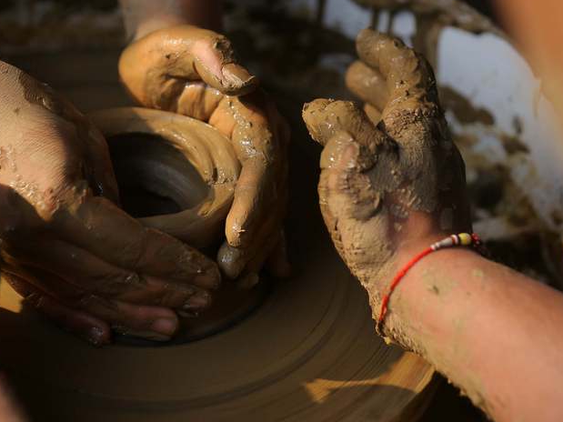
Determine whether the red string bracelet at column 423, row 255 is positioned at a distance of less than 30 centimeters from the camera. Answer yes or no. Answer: no
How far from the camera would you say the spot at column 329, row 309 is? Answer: 70.4 centimeters
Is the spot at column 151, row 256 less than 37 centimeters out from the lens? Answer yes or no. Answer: no
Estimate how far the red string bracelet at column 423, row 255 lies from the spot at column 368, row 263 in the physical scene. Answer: 2.6 centimeters
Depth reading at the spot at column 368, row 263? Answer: 65.2 centimeters
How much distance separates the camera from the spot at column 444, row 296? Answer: 63.1 centimeters
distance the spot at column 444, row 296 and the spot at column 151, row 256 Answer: 13.8 centimeters
